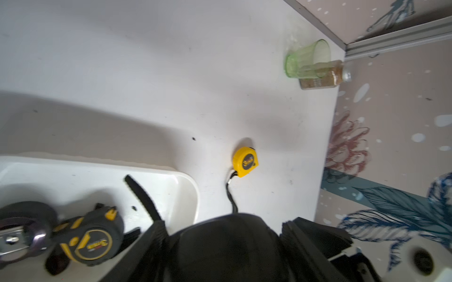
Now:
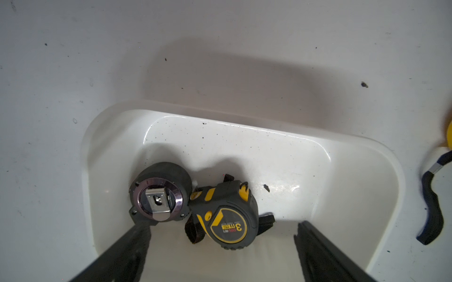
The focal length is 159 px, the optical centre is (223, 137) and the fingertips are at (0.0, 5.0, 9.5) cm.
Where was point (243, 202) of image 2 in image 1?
[108, 221]
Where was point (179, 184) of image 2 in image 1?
[42, 219]
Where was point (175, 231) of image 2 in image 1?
[31, 270]
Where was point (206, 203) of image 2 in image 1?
[71, 231]
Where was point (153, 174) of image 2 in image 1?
[7, 215]
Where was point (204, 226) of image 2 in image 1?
[69, 251]
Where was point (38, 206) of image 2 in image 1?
out of view
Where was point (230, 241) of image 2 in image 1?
[96, 257]
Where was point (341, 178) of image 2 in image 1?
[182, 193]
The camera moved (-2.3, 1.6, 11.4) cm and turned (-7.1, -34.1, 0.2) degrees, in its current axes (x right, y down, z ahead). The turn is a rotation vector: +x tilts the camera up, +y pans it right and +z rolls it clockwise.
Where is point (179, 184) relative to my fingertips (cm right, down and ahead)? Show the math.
Same point in image 1: (42, 219)
Lens distortion: small, but non-square pixels can throw off triangulation
Depth ≈ 15.0 cm
Right of the camera ≈ -4.2 cm
Down from the camera ≈ 4.1 cm
From the fingertips = (right, down, depth) - fingertips = (-4.2, 4.1, 15.0) - (0.0, 5.0, 9.5) = (-4.2, -0.9, 5.5) cm
Is that point where the fingertips would close? no
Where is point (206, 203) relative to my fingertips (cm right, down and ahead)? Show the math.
Same point in image 1: (71, 231)
Lens distortion: small, but non-square pixels can throw off triangulation
Depth ≈ 14.9 cm
Right of the camera ≈ -1.6 cm
Down from the camera ≈ 5.8 cm
From the fingertips = (right, down, depth) - fingertips = (-1.6, 5.8, 14.9) - (0.0, 5.0, 9.5) = (-1.6, 0.8, 5.4) cm
Is that point where the fingertips would close? no
